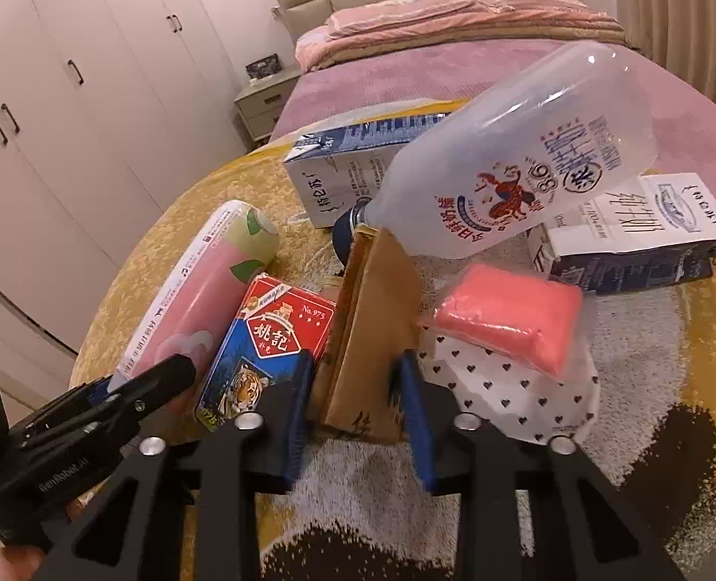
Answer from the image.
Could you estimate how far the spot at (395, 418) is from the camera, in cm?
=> 11.7 cm
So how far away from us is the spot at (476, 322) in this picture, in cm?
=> 11.8 cm
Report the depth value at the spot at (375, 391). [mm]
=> 110 mm
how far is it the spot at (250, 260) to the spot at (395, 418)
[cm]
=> 11.6 cm
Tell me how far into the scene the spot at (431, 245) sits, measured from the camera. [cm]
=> 13.5 cm
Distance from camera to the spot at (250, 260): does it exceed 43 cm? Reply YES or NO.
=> NO
